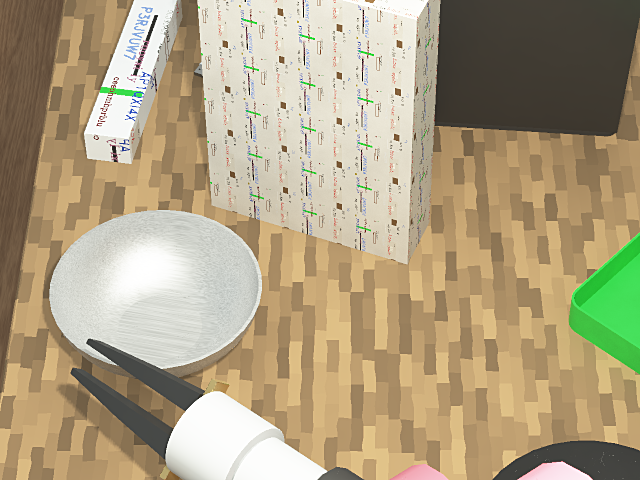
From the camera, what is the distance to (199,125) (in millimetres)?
1888

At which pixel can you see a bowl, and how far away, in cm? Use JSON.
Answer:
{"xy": [157, 290], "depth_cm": 173.6}

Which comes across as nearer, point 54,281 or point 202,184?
point 54,281

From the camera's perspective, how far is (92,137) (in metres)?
1.834

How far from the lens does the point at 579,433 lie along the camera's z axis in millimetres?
1630

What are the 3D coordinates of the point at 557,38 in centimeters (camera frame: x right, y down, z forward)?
(21.3, -18.0, 173.5)

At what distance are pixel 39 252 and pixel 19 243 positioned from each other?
1.028 m

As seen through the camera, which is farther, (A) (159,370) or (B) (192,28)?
(B) (192,28)

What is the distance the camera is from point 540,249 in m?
1.773

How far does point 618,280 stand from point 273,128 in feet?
1.114

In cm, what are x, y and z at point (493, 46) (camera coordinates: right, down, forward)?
(15.7, -17.5, 175.6)

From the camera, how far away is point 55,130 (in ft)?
6.182

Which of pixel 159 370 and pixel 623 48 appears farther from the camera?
pixel 623 48

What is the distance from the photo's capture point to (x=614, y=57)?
5.752 feet

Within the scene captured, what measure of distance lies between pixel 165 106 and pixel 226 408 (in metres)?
0.514

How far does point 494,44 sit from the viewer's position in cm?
175.3

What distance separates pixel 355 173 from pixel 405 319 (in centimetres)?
13.7

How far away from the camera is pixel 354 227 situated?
5.753 ft
